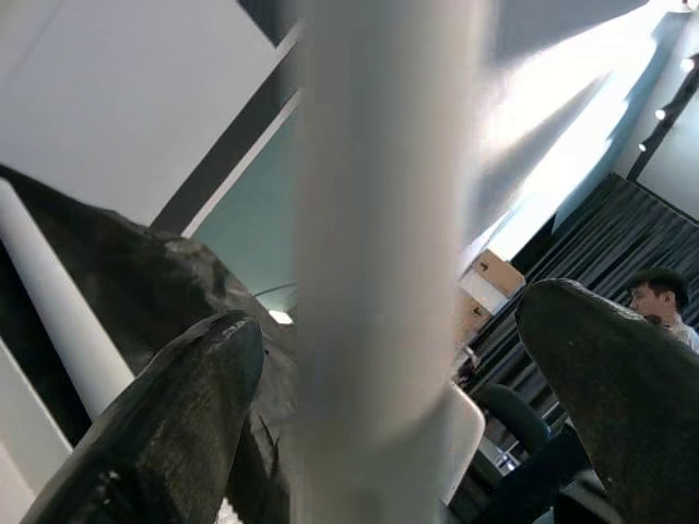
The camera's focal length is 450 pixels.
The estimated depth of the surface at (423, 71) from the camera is seventy-eight millimetres.
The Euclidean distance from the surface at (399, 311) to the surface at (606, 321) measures thirty-seven millimetres.
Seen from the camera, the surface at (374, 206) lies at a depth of eighty-two millimetres.
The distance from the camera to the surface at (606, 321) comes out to seventy-eight millimetres.
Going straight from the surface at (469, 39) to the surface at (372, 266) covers forty-five millimetres.
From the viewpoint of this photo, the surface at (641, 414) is sixty-seven millimetres away.
